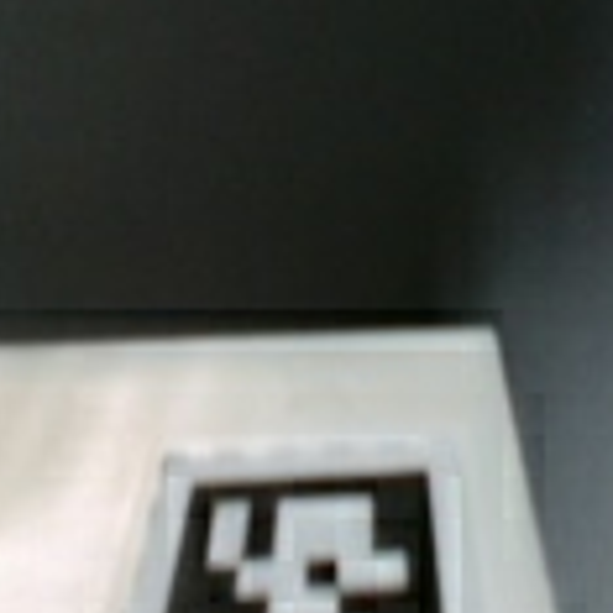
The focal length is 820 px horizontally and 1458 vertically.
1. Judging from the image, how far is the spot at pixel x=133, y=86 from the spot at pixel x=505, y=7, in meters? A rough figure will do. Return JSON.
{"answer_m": 0.04}
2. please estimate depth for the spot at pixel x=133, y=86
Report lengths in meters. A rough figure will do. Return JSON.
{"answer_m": 0.10}
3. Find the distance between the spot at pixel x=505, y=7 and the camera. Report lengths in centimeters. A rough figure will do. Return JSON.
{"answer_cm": 10}
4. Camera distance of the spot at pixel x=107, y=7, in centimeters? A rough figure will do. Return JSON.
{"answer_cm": 10}
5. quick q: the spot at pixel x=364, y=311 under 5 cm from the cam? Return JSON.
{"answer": false}
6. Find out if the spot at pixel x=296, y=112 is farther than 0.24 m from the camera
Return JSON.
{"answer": false}
